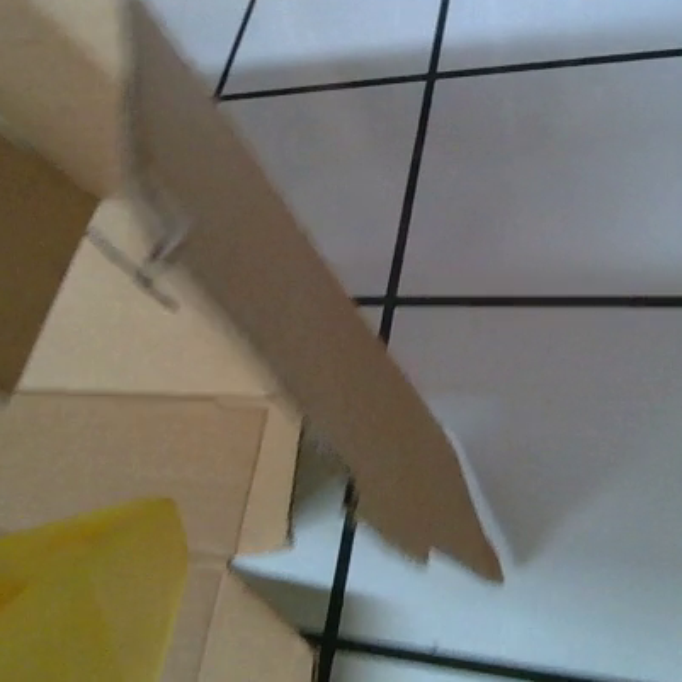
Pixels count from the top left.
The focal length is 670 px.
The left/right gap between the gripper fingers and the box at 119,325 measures 11.8 centimetres to the left.
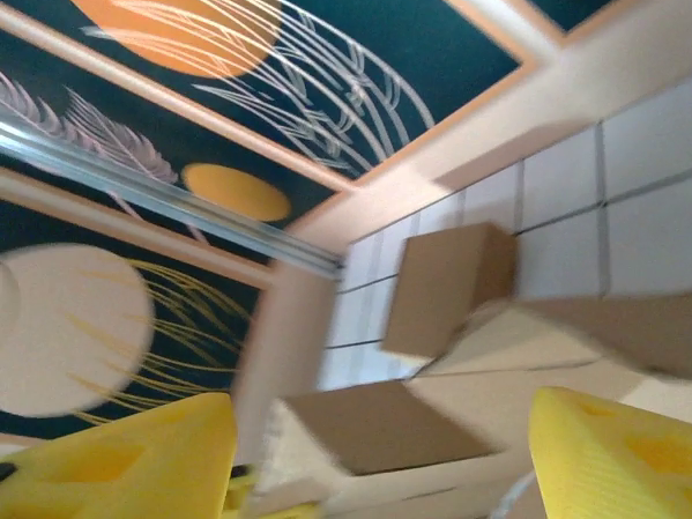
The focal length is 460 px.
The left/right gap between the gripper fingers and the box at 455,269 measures 9.0 centimetres to the right.
